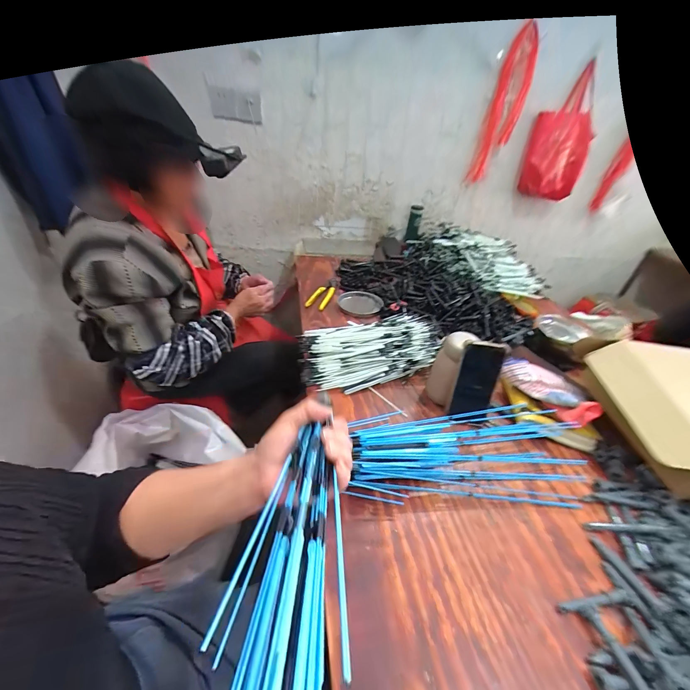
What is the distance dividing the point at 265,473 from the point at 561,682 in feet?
1.24

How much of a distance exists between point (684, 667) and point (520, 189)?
1607mm

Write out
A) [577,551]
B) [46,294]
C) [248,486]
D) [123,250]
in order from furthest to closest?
[46,294] > [123,250] > [577,551] > [248,486]

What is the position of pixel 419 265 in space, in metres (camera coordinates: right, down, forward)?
(0.285, -0.304, 1.171)

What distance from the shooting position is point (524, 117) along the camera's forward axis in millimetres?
1263

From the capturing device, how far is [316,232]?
4.583ft

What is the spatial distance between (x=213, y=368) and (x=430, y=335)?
0.64 metres

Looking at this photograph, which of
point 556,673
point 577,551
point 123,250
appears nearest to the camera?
point 556,673

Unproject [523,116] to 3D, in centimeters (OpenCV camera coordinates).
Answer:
(73.7, -94.1, 126.1)

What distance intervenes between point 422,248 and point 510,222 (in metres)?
0.54

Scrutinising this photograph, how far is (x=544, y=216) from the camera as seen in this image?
152.7cm

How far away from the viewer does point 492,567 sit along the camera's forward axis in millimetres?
399

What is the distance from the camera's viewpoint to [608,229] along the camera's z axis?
5.499 ft

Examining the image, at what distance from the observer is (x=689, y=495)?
1.481 ft

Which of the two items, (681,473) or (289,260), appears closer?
(681,473)

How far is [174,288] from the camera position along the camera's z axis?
627 millimetres

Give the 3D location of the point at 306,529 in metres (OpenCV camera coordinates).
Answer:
(-0.031, 0.147, 0.243)

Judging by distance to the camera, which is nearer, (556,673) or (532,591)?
(556,673)

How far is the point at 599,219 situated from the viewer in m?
1.62

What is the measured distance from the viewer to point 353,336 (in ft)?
2.25

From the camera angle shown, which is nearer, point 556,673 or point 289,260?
point 556,673

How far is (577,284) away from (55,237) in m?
2.46

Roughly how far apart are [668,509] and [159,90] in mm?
983
